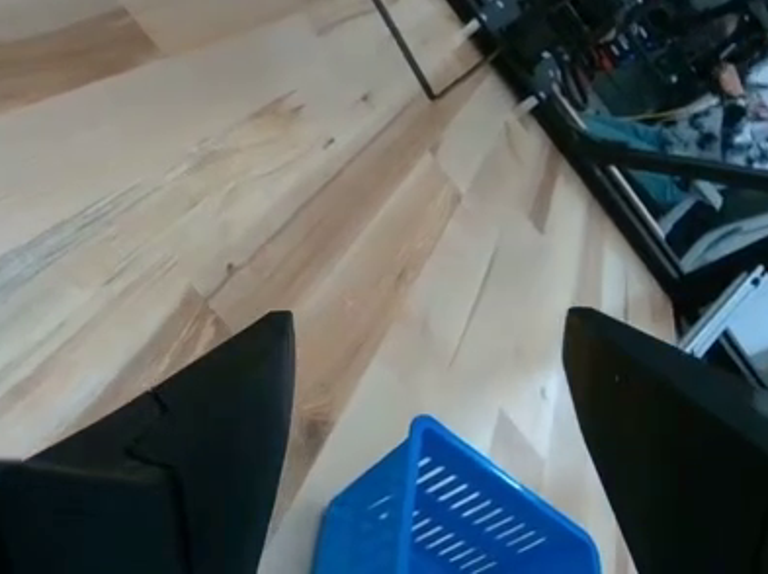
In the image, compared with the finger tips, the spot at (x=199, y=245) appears higher.
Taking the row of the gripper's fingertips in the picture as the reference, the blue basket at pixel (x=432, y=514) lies below it.
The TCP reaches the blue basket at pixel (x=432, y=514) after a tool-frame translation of 14 millimeters right, 140 millimeters down and 104 millimeters forward.
